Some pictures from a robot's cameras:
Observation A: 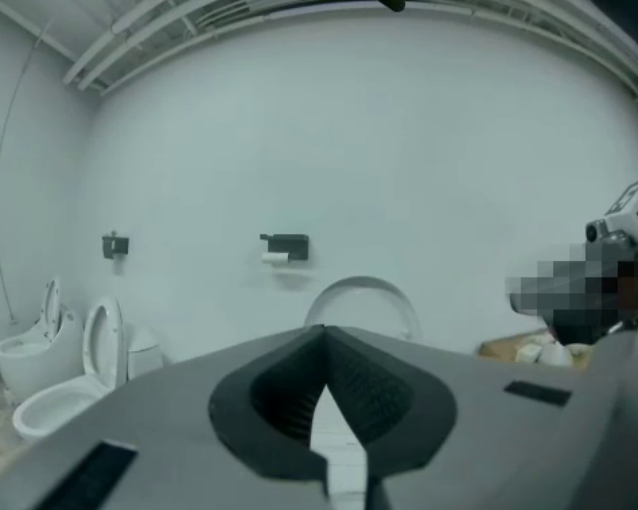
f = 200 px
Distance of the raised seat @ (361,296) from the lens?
24.3 in, roughly.
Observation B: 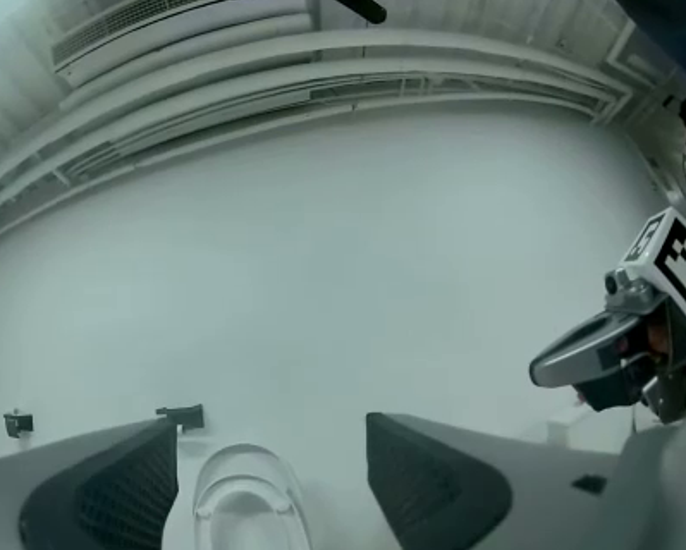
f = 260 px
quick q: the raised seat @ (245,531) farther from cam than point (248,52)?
no
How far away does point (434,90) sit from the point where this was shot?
Its depth is about 63.8 in.
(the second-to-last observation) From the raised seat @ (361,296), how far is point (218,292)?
Approximately 26.0 in.
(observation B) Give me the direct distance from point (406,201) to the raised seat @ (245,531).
About 61.9 in.
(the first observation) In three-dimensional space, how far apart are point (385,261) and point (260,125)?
That's roughly 34.2 in.
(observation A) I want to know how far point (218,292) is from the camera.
Estimated at 35.5 in.
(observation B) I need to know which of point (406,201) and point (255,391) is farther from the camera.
Probably point (406,201).
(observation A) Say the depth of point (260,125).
I'd estimate 34.0 in.
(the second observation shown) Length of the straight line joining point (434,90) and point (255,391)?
Just about 83.1 in.
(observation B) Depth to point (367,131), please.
Maybe 61.4 in.
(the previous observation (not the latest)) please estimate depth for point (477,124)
It's 27.7 in away.
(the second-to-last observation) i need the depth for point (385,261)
31.0 in.
